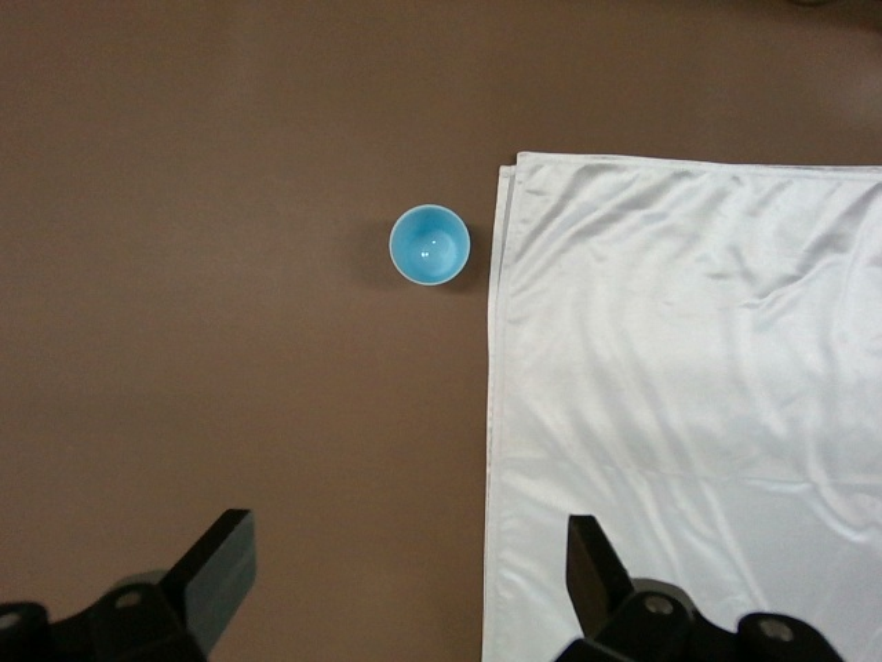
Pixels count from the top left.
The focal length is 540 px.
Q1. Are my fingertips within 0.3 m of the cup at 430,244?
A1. No.

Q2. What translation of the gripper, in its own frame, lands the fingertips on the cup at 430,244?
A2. Left 0.006 m, up 0.125 m, forward 0.431 m.

